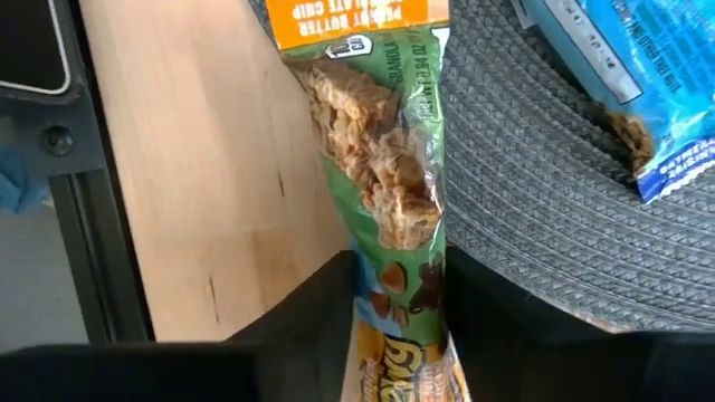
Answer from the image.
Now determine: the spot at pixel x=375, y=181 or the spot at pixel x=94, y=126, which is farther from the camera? The spot at pixel x=94, y=126 is the more distant one.
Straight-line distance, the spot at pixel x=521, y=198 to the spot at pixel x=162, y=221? I'd say 4.1 inches.
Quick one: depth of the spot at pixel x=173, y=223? 4.2 inches, roughly.
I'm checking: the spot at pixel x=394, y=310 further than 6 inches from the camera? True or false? False.
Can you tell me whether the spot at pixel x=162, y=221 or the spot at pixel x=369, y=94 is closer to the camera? The spot at pixel x=369, y=94 is nearer the lens.
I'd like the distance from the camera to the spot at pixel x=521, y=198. 4.0 inches from the camera.
